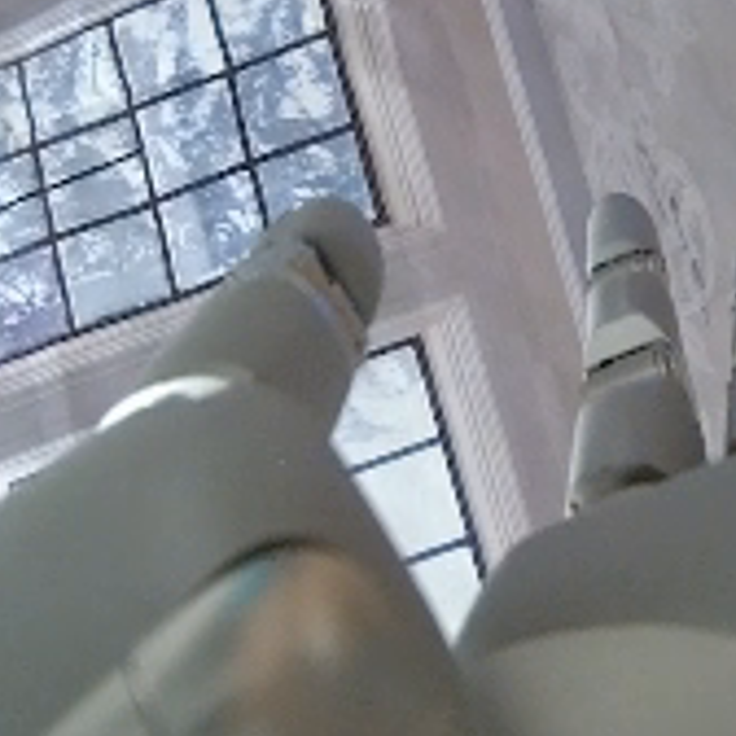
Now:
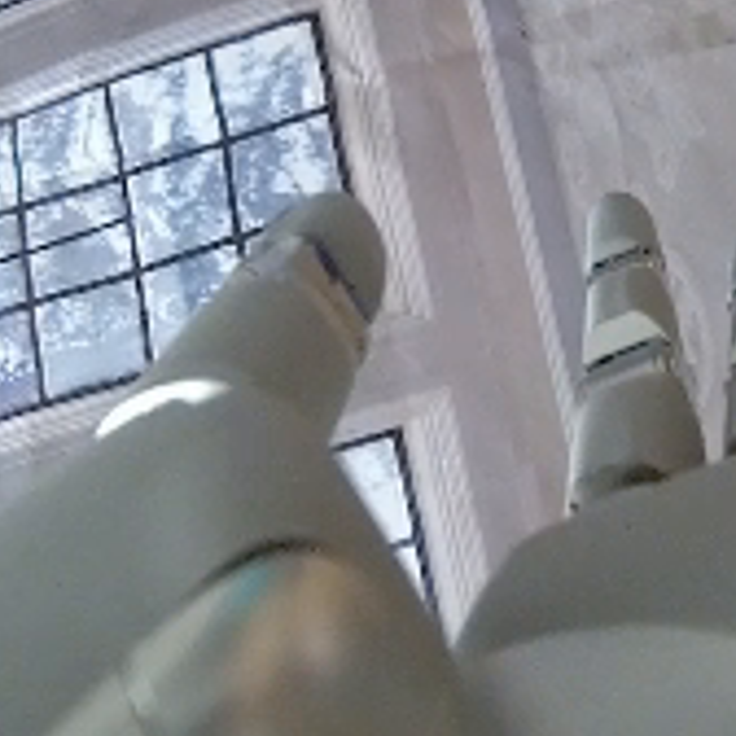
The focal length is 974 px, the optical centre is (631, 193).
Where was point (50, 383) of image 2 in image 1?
[78, 313]
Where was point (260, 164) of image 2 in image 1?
[266, 90]
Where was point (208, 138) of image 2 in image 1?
[212, 68]
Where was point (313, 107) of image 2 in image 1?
[314, 32]
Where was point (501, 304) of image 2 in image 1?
[509, 211]
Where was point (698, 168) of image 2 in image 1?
[693, 70]
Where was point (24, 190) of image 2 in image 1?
[36, 130]
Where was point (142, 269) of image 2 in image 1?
[158, 199]
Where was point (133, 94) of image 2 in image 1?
[136, 29]
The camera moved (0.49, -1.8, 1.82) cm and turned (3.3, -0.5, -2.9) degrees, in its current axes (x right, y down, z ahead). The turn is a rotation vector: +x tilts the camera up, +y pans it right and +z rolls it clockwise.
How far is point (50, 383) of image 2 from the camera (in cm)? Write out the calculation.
Same point in image 1: (78, 313)
Lens distortion: small, but non-square pixels can throw off triangulation
Depth ~ 55.5 cm
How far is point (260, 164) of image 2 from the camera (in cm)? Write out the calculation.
Same point in image 1: (266, 90)
Lens distortion: small, but non-square pixels can throw off triangulation
Depth ~ 55.4 cm
